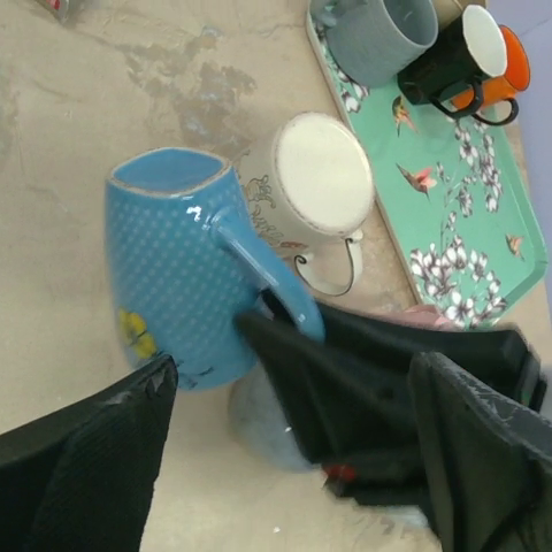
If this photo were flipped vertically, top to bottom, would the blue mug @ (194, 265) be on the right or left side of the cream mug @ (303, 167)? left
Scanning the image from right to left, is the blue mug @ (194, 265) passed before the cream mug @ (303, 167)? no
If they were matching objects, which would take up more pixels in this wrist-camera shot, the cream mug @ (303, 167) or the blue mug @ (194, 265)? the blue mug
